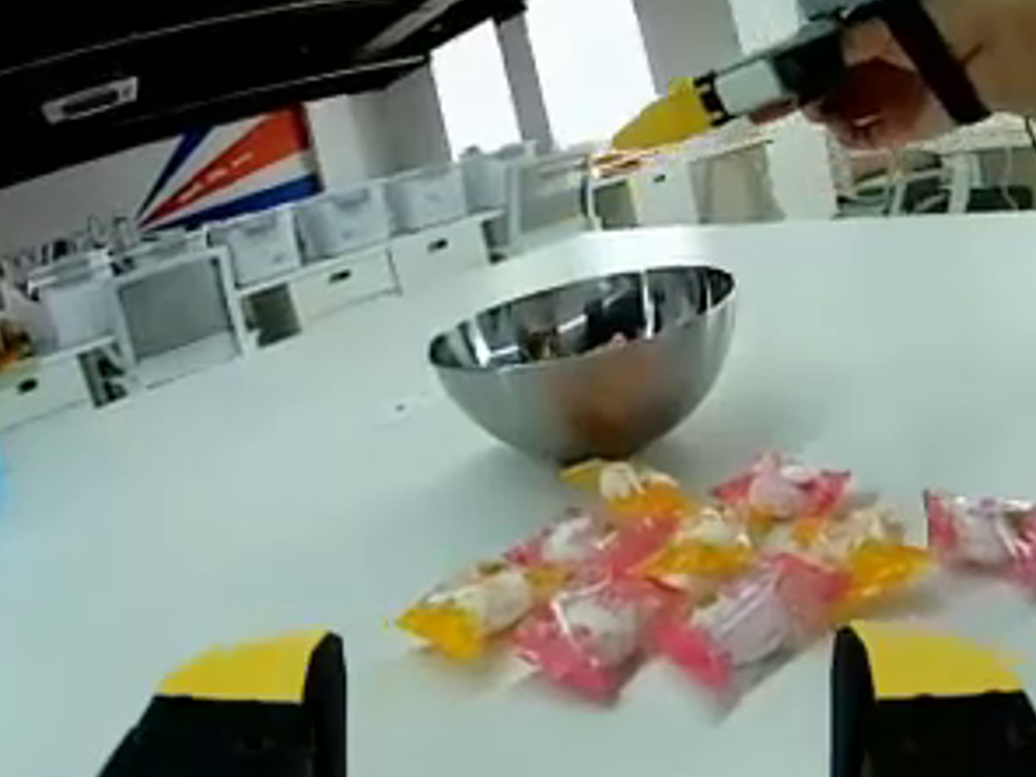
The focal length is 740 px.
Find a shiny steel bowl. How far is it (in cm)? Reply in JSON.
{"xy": [582, 369], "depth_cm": 37.7}
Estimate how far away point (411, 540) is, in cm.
40.3
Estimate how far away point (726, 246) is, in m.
1.068
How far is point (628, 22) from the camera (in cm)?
503.5
